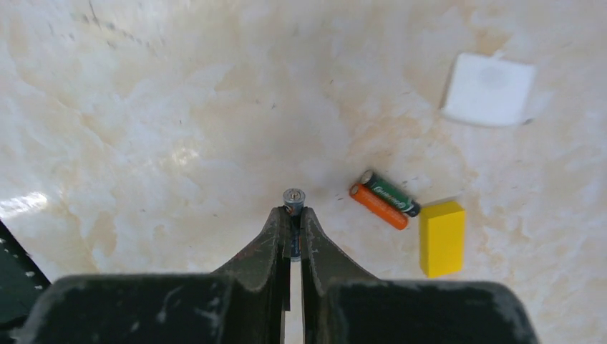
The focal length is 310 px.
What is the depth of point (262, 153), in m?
0.170
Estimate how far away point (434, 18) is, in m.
0.155
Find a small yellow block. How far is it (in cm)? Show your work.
Location: (441, 216)
Endpoints: (420, 239), (464, 239)
Span in pixels = 464 − 420 = 44 px
Actual span ≈ 2.8 cm
Distance from the camera = focal length × actual span ÷ span in pixels = 310 × 2.8 ÷ 44 = 19.7 cm
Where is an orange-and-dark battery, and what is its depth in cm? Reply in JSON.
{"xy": [361, 193], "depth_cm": 17.9}
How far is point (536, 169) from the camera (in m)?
0.202
